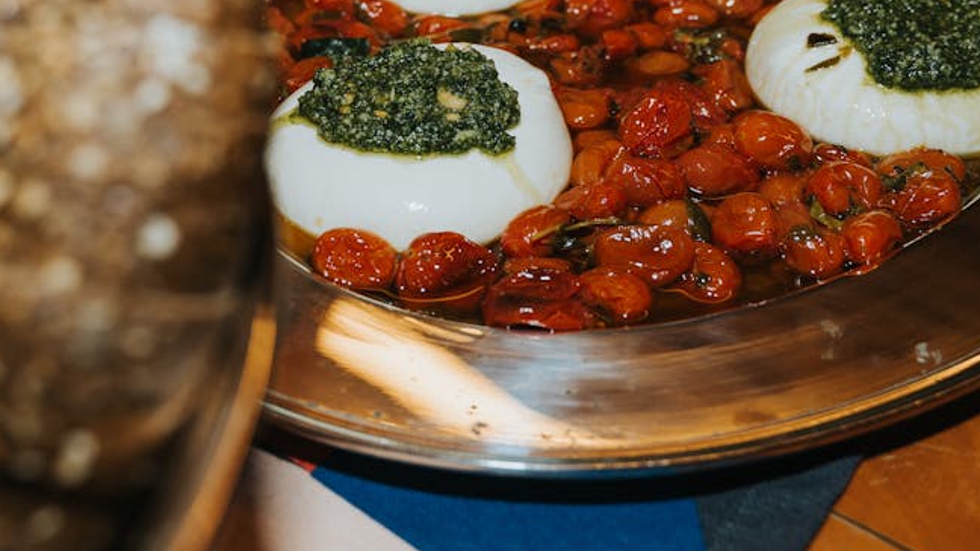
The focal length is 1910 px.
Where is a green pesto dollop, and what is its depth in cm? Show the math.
Pixel: (413, 102)
Edges: (298, 102), (517, 105)
Apparent span = sqrt((517 - 298)^2 + (105 - 102)^2) = 219 px
Real span: about 7.1 cm
Depth = focal length * real span / apparent span = 1910 * 7.1 / 219 = 61.9 cm
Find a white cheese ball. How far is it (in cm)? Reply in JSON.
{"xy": [880, 109], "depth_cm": 63.5}
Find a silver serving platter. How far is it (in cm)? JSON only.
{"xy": [829, 329], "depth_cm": 52.7}
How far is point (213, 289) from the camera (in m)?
0.363
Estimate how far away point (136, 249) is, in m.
0.356
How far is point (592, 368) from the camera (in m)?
0.519
